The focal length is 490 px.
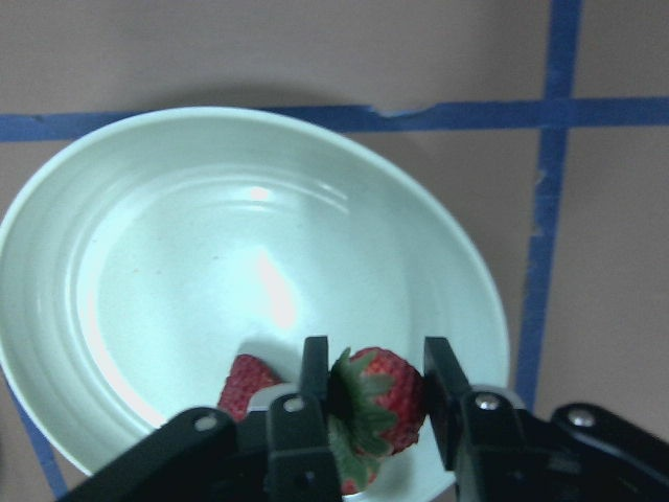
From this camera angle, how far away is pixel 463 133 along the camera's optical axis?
0.17 metres

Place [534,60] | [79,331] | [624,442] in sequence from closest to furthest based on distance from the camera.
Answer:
[624,442] → [534,60] → [79,331]

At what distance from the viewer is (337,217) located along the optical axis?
0.18 metres

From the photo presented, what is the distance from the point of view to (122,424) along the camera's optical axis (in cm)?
22.4

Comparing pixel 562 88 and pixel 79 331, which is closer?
pixel 562 88

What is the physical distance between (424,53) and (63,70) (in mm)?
128

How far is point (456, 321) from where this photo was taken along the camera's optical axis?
0.19 meters

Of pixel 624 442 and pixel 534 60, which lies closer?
pixel 624 442

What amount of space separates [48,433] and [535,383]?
0.21 m

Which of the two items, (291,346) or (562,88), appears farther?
(291,346)

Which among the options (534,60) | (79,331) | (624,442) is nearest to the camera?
(624,442)

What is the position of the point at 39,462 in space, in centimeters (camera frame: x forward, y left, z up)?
(25.6, 16.0, -11.2)

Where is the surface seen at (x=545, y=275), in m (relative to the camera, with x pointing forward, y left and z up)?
(0.194, -0.080, -0.010)

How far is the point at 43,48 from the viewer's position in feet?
0.56

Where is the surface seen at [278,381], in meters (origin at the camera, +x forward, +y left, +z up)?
(0.209, 0.028, -0.057)

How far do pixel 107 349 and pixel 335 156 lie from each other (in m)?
0.14

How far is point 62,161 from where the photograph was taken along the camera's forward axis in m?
0.16

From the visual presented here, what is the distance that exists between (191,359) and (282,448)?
0.442ft

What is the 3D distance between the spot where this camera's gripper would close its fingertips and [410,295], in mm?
40

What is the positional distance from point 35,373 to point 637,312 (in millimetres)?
251

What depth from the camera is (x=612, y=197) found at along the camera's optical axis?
0.590 ft

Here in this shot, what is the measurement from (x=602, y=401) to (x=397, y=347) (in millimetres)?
98

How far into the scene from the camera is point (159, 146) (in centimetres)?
16.4

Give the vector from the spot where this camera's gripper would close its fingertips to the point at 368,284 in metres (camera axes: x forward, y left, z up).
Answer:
(0.033, 0.001, 0.025)

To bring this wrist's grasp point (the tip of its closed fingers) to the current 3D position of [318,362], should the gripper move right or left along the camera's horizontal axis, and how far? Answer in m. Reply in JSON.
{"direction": "left", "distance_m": 0.018}

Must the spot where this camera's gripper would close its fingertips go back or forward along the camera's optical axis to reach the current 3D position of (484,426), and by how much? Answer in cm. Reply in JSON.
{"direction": "back", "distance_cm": 5.6}

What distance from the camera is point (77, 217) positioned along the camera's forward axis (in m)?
0.18
